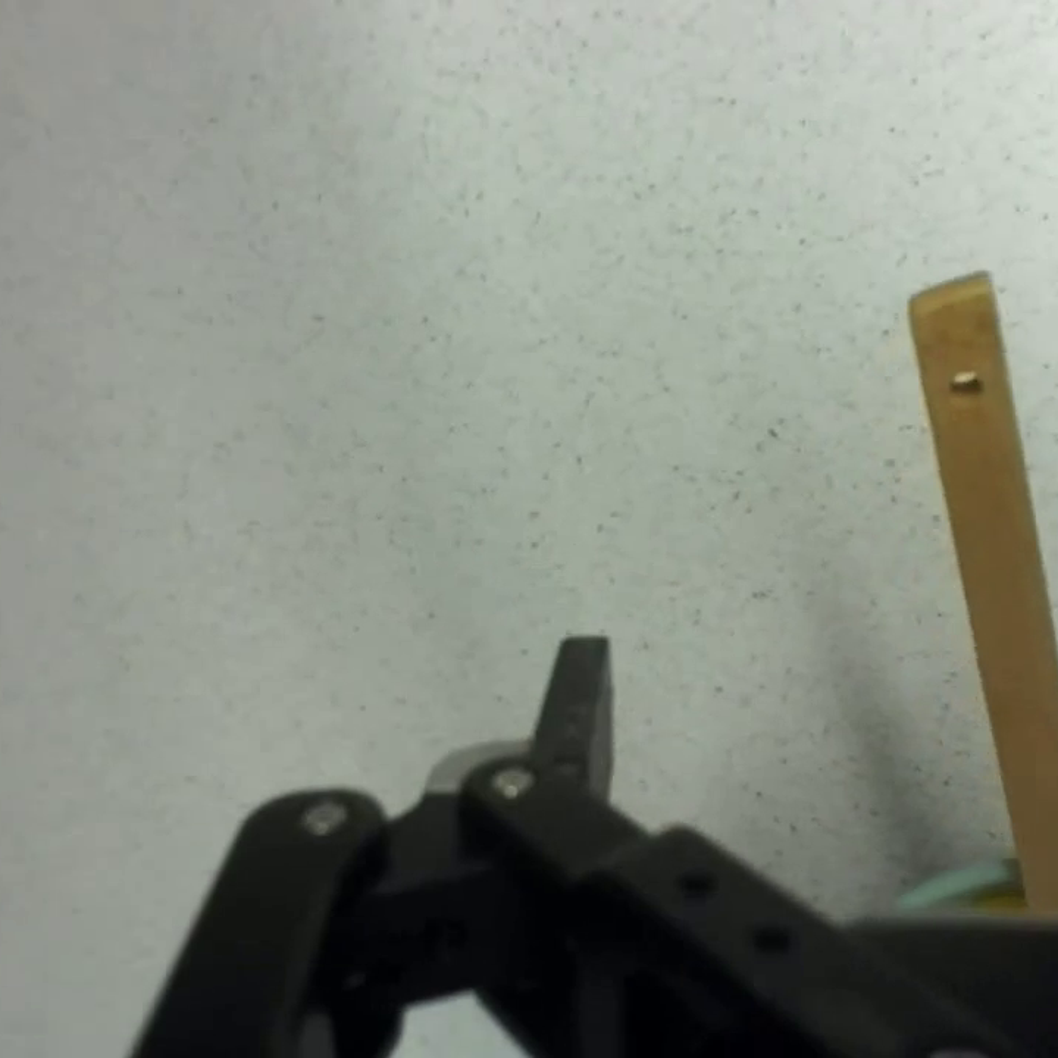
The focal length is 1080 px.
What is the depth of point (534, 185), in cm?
33.9
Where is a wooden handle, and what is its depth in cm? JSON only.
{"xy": [954, 310], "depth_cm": 15.6}
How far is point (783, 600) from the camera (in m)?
0.335
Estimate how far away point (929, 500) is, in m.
0.320
